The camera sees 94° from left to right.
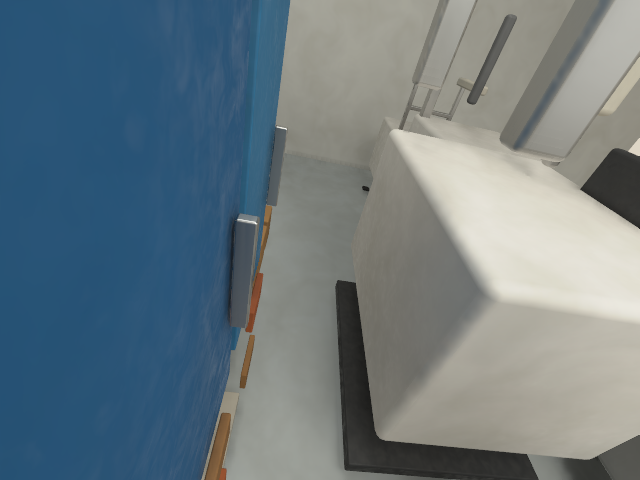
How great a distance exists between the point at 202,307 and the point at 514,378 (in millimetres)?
943

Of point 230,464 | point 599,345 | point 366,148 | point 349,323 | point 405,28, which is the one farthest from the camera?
point 366,148

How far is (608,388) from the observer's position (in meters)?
0.899

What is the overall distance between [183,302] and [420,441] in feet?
4.069

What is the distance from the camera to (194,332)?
297mm

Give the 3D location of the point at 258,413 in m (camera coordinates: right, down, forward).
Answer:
(-0.322, 0.908, 1.572)

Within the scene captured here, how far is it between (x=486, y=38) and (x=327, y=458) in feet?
15.098

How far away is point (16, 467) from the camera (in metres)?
0.095

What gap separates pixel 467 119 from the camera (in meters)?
4.217

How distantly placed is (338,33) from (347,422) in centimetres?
402.7

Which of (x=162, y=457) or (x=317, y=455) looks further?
(x=317, y=455)

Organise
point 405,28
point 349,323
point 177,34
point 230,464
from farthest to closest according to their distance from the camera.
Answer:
point 405,28 > point 349,323 > point 230,464 > point 177,34

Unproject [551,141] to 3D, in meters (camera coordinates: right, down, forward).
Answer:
(0.481, -0.205, 0.625)

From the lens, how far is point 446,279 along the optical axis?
2.768 ft

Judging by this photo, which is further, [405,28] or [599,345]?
[405,28]

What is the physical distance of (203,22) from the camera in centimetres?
18.4

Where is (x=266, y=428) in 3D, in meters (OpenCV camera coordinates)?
(-0.271, 0.956, 1.524)

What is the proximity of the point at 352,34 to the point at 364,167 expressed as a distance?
5.653 ft

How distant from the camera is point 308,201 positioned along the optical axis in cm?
348.6

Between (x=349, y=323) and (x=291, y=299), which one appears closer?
(x=349, y=323)

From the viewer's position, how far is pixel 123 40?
0.111 meters

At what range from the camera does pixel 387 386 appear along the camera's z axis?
1.108 meters

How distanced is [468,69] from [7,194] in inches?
188.62
